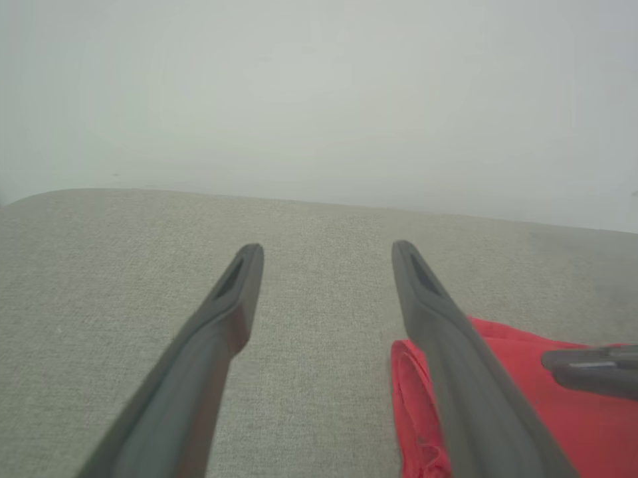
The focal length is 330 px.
**Determine the additional camera distance of point <565, 68> over point <28, 343>. Use metres.**
0.293 meters

**What distance separates point <565, 68> from the shirt near <583, 425> in metres?**
0.604 meters

**Which one is deeper in the image, point <579, 157> or the shirt near <583, 425>?**
Point <579, 157>

**What distance is point <81, 89> from the camera at in metres?**
0.574 meters

